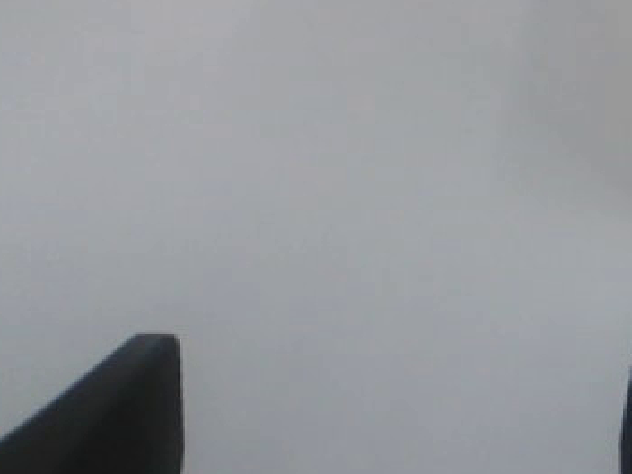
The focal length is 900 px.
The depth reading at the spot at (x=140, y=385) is 10.5 centimeters.
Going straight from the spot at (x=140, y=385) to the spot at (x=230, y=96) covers 39.2 centimeters.
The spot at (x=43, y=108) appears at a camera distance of 47.7 centimeters.
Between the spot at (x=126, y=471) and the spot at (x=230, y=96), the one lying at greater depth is the spot at (x=230, y=96).
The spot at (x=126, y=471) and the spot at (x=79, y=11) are 45.8 centimeters apart.
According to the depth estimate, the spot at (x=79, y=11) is 51.9 centimeters from the camera.
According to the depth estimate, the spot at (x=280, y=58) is 50.3 centimeters from the camera.
